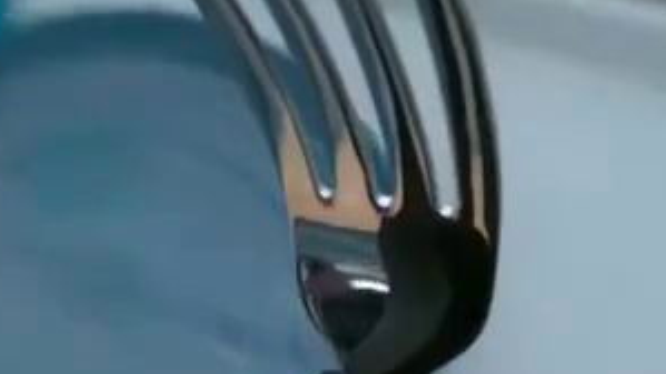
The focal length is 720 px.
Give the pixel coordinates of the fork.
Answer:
(333,72)

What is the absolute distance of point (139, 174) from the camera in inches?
11.06

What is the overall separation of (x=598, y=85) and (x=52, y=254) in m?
0.222

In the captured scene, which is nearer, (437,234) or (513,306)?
(437,234)

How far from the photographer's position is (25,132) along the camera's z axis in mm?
299

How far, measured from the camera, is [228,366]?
23.9cm

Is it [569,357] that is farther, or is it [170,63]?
[170,63]

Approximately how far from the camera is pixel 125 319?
0.856 ft

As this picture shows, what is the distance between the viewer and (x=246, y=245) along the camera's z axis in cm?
25.3

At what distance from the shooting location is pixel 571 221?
0.869 ft

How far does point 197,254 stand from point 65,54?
107 mm

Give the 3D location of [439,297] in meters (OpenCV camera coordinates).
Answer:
(0.013, 0.014, 0.090)

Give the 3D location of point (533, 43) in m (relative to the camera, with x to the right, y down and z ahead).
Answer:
(0.078, -0.055, 0.294)

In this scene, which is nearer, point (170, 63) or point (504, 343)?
point (504, 343)

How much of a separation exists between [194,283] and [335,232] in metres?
0.168

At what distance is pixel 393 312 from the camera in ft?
0.309

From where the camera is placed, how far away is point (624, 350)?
242mm

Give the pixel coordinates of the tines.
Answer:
(368,25)

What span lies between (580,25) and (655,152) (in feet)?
0.184
